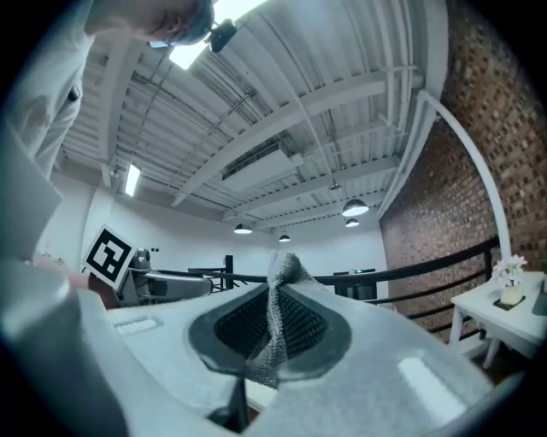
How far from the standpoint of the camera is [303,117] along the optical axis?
1265 mm

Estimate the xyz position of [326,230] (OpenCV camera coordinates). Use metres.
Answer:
(2.405, 0.502, 5.788)

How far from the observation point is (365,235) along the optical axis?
4889 mm

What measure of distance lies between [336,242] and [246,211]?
4.162 meters

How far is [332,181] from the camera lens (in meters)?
2.754

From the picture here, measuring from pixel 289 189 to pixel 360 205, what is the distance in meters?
1.785

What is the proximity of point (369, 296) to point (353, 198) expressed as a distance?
4.292m

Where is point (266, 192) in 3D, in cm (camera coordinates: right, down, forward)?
(-25.8, -75.4, 356.6)

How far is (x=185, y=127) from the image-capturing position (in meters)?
1.456

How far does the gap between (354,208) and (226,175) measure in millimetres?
2484

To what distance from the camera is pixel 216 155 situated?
2.015 m

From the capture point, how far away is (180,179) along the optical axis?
102.51 inches

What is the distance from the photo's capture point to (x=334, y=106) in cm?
109.4

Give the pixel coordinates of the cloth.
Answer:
[275, 341]

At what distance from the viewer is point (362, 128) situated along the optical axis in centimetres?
148.6

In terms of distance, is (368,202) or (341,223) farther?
(341,223)
